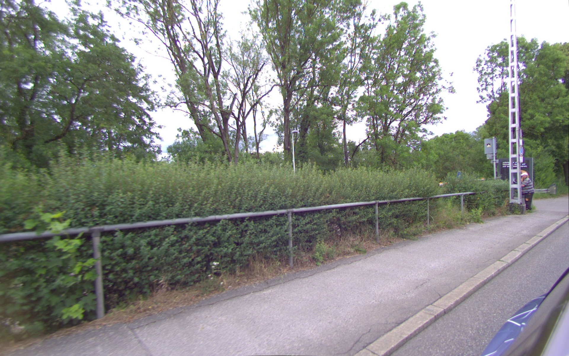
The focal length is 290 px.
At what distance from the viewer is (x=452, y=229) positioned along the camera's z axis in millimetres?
7933

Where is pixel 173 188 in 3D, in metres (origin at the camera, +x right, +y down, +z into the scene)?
(-1.40, 0.17, 3.85)

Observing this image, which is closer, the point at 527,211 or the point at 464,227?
the point at 464,227

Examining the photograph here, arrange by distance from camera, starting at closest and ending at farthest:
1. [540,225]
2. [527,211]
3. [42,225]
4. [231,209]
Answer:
1. [42,225]
2. [231,209]
3. [540,225]
4. [527,211]

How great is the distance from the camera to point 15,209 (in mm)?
2683

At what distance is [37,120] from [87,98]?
290cm

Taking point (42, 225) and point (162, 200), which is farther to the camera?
point (162, 200)

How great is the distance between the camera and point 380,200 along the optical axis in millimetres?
6238

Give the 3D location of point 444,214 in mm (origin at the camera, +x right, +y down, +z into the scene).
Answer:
(4781, 1112, 8606)

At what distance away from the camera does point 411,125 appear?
24.6 meters

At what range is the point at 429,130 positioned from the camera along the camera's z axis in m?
30.2

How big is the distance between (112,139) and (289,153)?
1406 cm

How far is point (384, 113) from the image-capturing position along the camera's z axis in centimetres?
2915

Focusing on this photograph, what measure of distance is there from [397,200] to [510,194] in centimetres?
957

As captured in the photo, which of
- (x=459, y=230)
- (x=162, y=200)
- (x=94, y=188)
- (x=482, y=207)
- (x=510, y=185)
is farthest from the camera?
(x=510, y=185)

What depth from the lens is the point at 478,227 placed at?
825cm

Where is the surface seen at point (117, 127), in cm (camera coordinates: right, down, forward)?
(-867, -241, 1566)

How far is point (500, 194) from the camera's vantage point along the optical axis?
11825mm

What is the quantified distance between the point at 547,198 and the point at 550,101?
38.6 ft

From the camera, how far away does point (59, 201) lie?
2890 millimetres

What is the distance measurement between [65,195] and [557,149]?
37085 mm

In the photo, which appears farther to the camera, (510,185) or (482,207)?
(510,185)

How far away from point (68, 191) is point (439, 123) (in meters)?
28.1
